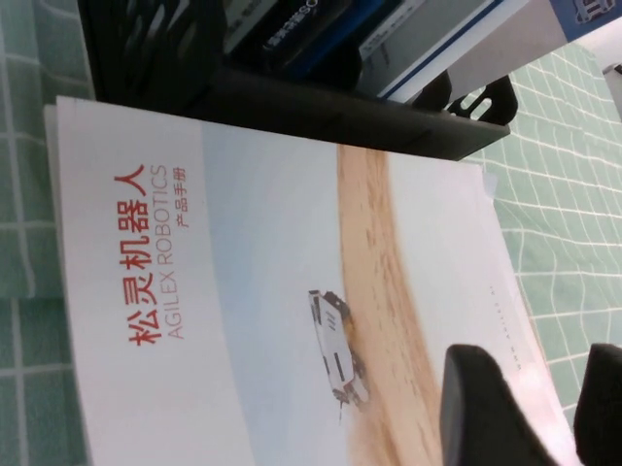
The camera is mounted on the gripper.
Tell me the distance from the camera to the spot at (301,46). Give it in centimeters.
28.6 centimetres
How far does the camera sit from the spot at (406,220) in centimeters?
33.1 centimetres
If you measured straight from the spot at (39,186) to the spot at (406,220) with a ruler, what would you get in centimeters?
18.6 centimetres
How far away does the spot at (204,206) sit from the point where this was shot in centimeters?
23.8 centimetres
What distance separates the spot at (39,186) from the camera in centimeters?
25.9 centimetres
